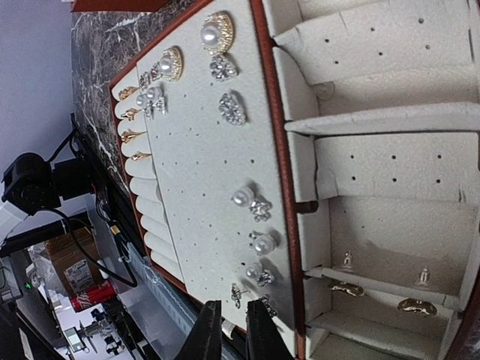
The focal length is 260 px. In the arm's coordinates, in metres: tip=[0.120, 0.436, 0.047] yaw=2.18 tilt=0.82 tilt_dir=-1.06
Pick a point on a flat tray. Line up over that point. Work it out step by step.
Flat tray: pixel (203, 166)
Going straight down, the gripper lands at: (253, 296)
Gap right in the picture ≈ -0.031 m
Gap up in the picture ≈ 0.051 m
Picture right, in the arm's axes = (cos(yaw), sin(yaw)) = (cos(2.18), sin(2.18)) = (-0.572, 0.820)
Picture up, in the arm's axes = (-sin(yaw), cos(yaw)) = (-0.820, -0.572)
Move = gap right · picture right + gap up · picture up = -0.031 · (-0.572, 0.820) + 0.051 · (-0.820, -0.572) = (-0.024, -0.055) m
New position = tip + move = (0.120, 0.436) + (-0.024, -0.055) = (0.096, 0.381) m
Length of the move = √((-0.024)² + (-0.055)²) = 0.060 m
Already lined up (within 0.02 m)? 0.060 ≥ 0.02, so no
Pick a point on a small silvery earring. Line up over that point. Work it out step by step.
Small silvery earring: pixel (238, 295)
Going straight down, the gripper lands at: (253, 296)
Gap right in the picture ≈ -0.006 m
Gap up in the picture ≈ -0.001 m
Picture right, in the arm's axes = (cos(yaw), sin(yaw)) = (cos(2.18), sin(2.18)) = (-0.572, 0.820)
Picture up, in the arm's axes = (-sin(yaw), cos(yaw)) = (-0.820, -0.572)
Move = gap right · picture right + gap up · picture up = -0.006 · (-0.572, 0.820) + (-0.001) · (-0.820, -0.572) = (0.004, -0.004) m
New position = tip + move = (0.120, 0.436) + (0.004, -0.004) = (0.124, 0.432) m
Length of the move = √(0.004² + (-0.004)²) = 0.006 m
Already lined up (within 0.02 m)? 0.006 < 0.02, so yes
